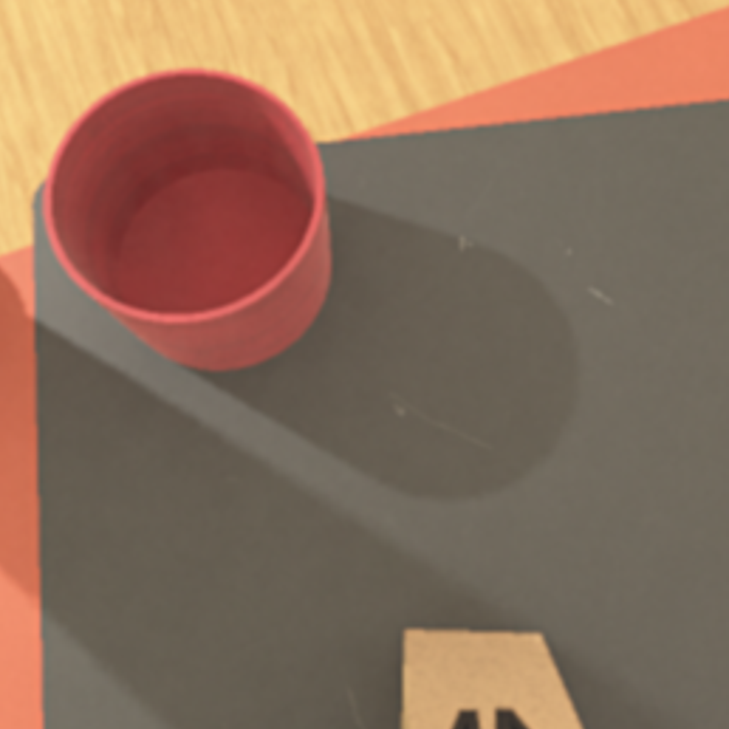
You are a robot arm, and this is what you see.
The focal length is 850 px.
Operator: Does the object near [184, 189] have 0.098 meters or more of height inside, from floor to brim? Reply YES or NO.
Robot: NO
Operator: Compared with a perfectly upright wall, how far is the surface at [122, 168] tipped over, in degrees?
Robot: 2 degrees
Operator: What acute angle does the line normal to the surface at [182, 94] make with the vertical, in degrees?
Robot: 89 degrees
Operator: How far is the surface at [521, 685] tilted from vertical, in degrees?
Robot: 19 degrees
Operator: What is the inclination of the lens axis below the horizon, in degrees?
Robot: 76 degrees
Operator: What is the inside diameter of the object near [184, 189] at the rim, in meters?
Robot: 0.086 meters
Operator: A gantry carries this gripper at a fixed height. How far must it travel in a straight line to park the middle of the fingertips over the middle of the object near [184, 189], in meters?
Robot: 0.176 meters
